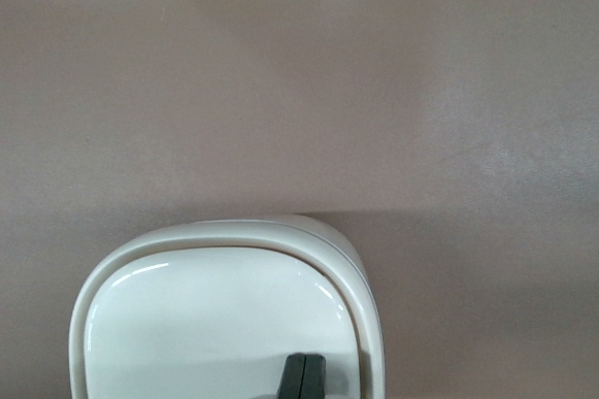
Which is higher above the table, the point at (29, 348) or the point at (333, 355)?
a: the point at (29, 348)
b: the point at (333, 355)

b

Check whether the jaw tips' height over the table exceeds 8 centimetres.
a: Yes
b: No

a

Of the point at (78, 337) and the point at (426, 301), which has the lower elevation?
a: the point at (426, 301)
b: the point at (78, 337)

a

